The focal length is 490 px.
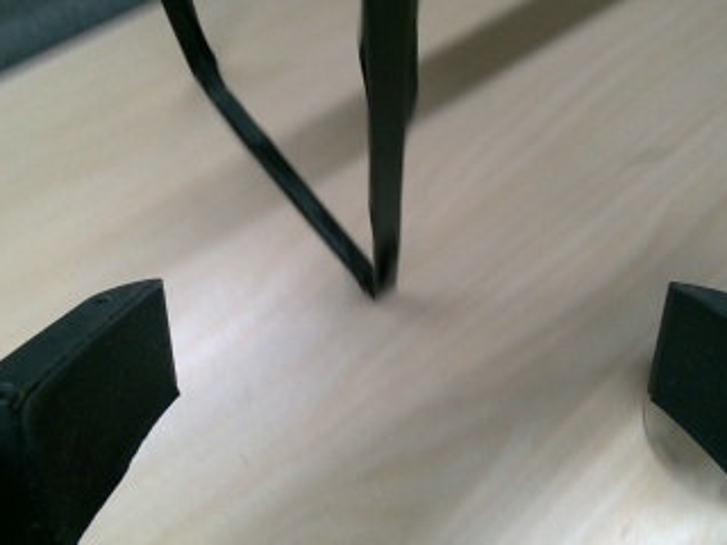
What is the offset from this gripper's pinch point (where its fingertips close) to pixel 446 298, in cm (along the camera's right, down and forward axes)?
(3.0, 0.5, 12.8)

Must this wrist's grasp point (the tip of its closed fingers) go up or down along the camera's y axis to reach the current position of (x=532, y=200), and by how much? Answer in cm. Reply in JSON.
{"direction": "up", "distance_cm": 4.6}

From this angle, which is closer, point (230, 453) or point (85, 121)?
point (230, 453)

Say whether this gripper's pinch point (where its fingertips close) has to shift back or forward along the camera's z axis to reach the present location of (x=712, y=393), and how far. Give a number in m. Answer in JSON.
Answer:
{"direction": "back", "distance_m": 0.039}

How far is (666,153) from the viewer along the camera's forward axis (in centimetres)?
26.9

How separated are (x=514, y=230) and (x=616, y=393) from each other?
9.1cm

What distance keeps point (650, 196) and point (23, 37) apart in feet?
5.214

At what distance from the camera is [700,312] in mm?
75

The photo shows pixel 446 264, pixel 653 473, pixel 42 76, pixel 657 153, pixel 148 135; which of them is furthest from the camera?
pixel 42 76

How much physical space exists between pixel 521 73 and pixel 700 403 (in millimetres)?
270

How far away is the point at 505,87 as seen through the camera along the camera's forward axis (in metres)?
0.297

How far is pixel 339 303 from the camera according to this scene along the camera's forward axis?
0.243m

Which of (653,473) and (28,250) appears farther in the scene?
(28,250)

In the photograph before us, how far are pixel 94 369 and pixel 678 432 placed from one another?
230mm

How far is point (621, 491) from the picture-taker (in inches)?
7.91

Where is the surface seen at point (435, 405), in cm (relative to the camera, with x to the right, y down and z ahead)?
(3.2, 5.9, 22.0)

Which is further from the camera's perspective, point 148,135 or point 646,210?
point 148,135

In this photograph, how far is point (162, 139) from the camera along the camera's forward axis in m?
0.296

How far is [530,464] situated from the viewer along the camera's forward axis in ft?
0.680

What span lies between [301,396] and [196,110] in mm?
191

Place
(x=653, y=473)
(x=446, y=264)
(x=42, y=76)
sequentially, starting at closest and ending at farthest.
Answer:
(x=653, y=473), (x=446, y=264), (x=42, y=76)

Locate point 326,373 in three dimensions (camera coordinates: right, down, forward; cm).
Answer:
(-1.7, 4.7, 22.9)

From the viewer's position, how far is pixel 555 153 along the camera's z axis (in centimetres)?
27.4

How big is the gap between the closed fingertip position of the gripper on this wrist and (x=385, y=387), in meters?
0.120

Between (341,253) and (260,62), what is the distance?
0.503 ft

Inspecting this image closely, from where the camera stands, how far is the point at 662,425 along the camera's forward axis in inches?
8.28

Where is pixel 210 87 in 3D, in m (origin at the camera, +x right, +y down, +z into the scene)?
(-0.097, -0.117, 0.312)
